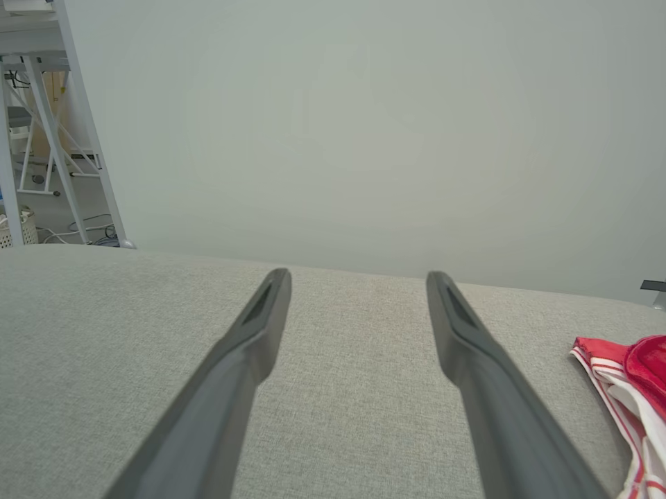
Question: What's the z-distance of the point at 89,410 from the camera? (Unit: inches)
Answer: about 10.5 inches

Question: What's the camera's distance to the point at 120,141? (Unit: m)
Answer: about 0.756 metres

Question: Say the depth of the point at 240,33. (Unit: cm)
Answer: about 59.3 centimetres

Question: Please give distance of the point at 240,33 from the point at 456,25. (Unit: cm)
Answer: about 36.4 centimetres

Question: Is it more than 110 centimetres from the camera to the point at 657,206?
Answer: no

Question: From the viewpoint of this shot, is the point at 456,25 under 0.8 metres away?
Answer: yes

